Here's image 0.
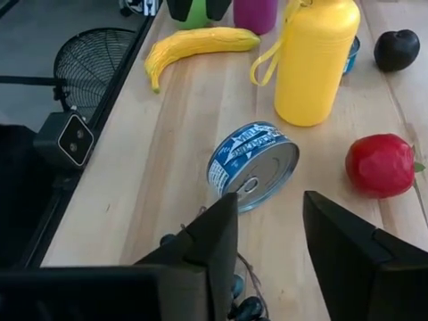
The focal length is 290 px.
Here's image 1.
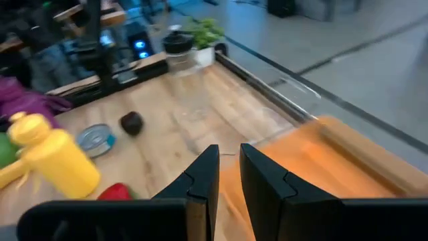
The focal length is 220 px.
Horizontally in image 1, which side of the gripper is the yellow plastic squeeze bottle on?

left

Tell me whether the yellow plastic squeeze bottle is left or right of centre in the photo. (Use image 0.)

right

